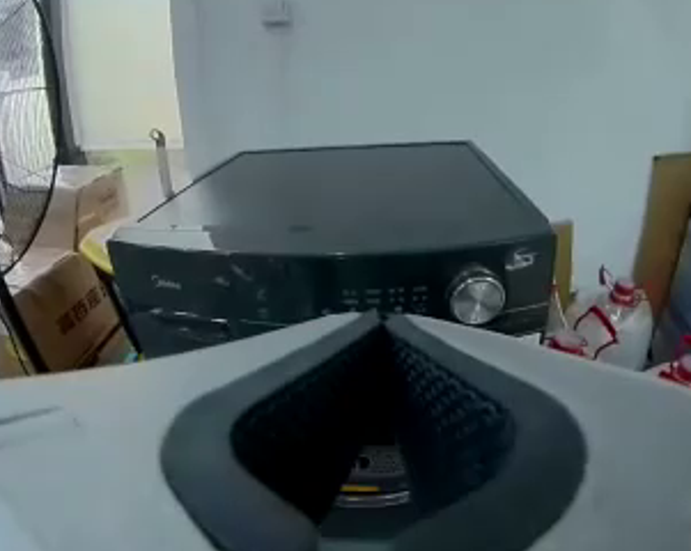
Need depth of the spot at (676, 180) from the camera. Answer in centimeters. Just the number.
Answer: 96.2
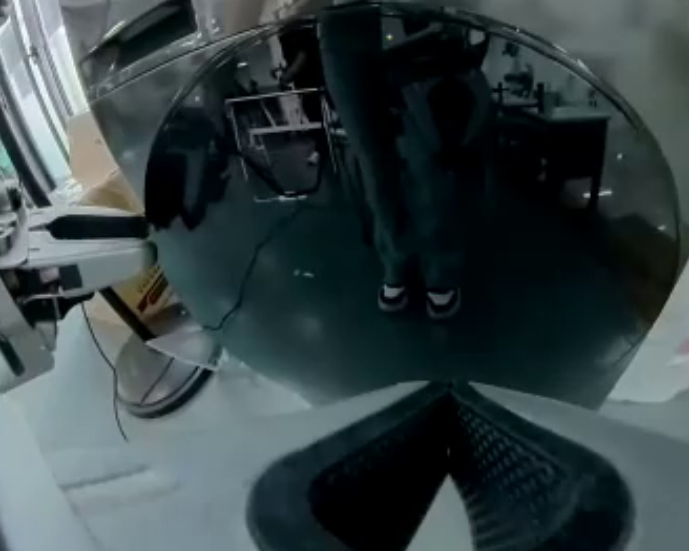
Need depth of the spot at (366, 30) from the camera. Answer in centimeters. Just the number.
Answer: 15.3
